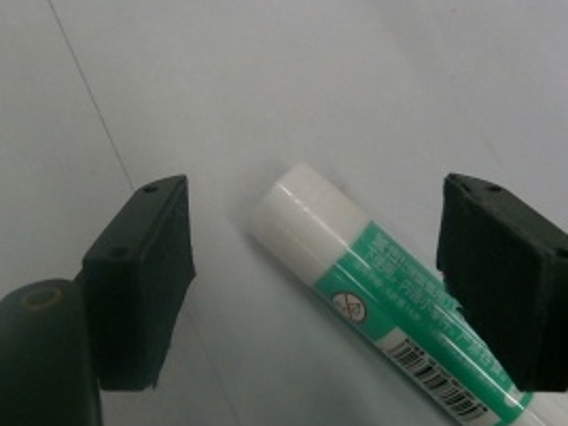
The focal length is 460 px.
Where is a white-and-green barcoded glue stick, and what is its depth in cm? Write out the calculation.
Pixel: (388, 299)
Endpoints: (377, 351), (440, 282)
Apparent span = sqrt((440 - 377)**2 + (351 - 282)**2) = 93 px
True span ~ 2.5 cm
Distance = focal length * true span / apparent span = 460 * 2.5 / 93 = 12.4 cm
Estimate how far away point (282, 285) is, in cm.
14.0
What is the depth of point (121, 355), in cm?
7.0
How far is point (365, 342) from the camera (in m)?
0.136
